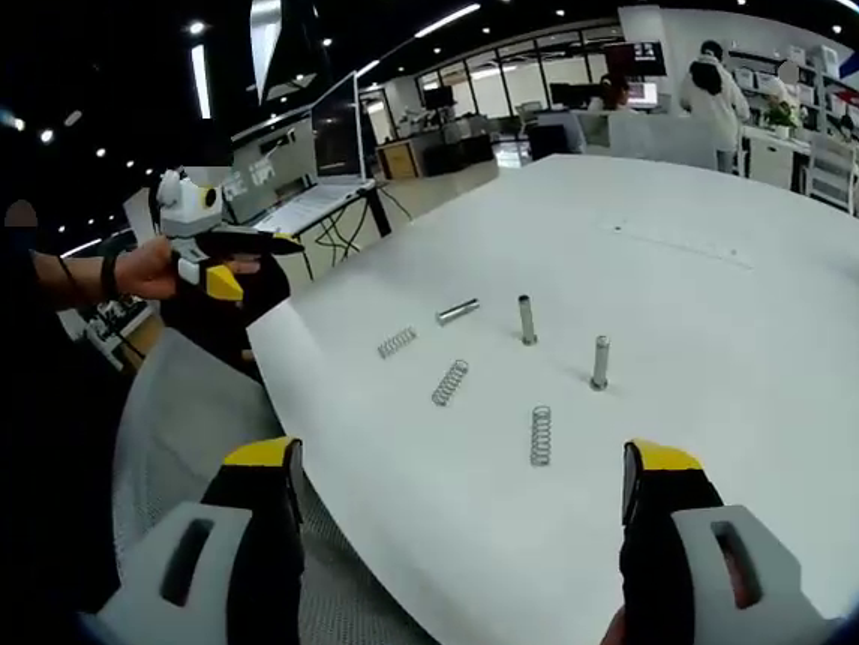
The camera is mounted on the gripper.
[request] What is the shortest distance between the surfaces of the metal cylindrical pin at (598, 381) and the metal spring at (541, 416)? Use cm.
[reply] 4.8cm
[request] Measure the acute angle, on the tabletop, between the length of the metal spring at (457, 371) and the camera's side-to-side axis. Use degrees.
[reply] 57°
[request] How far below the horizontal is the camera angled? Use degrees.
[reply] 35°
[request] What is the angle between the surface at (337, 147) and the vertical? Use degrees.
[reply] 12°
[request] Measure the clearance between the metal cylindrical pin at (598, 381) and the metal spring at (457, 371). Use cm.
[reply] 13.0cm
